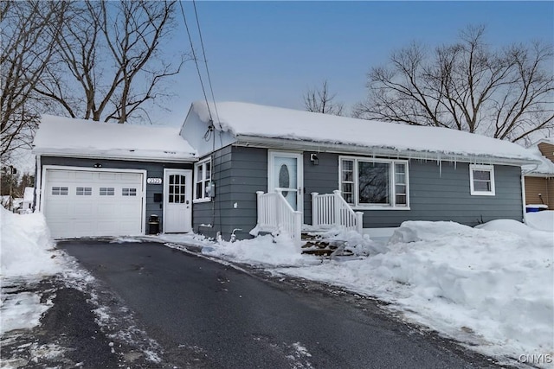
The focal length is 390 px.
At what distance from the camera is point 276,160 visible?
10.5 meters

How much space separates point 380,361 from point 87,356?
2306mm

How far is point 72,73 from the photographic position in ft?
77.8

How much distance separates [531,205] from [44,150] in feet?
74.1

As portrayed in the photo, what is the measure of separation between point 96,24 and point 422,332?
85.6 ft

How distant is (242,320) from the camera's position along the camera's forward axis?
4.14 metres

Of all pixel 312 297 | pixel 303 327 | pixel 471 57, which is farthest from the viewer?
pixel 471 57

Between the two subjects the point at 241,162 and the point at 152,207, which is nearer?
the point at 241,162

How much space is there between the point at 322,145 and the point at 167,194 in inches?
229

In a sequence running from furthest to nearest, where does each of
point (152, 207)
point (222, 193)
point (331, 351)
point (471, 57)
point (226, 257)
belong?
1. point (471, 57)
2. point (152, 207)
3. point (222, 193)
4. point (226, 257)
5. point (331, 351)

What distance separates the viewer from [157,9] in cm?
2481

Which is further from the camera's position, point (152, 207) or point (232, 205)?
point (152, 207)

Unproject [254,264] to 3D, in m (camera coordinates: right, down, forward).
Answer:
(-0.43, 1.57, 7.77)

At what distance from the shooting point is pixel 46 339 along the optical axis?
3465 mm

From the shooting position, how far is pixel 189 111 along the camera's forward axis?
1452 centimetres

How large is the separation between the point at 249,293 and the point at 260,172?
5.29m

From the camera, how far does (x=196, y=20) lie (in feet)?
31.4

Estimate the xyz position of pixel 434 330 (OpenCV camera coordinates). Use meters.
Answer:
(1.57, 1.45, 3.92)

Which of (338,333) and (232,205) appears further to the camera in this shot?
(232,205)

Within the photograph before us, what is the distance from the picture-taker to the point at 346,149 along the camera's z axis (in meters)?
11.1

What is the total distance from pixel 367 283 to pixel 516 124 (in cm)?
3027

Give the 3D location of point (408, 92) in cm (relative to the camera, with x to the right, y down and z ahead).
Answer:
(1056, -746, 3177)

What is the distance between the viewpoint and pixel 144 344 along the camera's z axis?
3.38 metres
